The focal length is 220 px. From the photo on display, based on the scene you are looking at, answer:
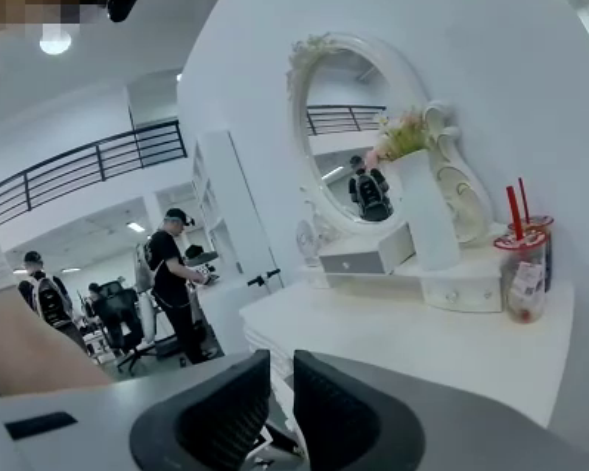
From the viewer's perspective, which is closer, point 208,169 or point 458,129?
point 458,129

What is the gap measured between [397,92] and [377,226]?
0.384 meters

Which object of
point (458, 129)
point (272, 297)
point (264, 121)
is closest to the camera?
point (458, 129)

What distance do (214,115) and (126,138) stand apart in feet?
8.837

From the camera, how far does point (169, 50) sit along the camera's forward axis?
3.320m

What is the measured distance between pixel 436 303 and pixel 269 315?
552mm

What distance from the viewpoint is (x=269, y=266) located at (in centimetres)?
163.4

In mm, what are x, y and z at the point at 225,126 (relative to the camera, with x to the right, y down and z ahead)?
(-552, -894, 1665)

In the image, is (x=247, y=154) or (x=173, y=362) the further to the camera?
(x=173, y=362)

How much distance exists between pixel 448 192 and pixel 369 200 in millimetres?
285

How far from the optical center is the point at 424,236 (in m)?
0.439

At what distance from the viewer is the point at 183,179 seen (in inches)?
136.99

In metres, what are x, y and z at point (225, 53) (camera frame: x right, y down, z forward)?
(-0.451, -1.248, 1.247)

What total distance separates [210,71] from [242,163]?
908mm

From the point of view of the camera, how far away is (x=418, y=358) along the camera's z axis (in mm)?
331

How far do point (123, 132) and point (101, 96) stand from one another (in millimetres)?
1025

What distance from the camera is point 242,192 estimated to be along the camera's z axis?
162.9 cm

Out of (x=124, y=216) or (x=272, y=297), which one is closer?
(x=272, y=297)

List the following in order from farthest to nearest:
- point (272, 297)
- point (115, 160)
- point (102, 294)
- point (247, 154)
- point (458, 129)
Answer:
point (115, 160) > point (102, 294) > point (247, 154) > point (272, 297) > point (458, 129)

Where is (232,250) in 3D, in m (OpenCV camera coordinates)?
(-0.571, 0.136, 2.006)

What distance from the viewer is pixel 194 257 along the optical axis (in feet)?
9.743

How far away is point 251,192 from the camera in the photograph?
162.8 cm

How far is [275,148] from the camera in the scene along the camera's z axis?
45.24 inches
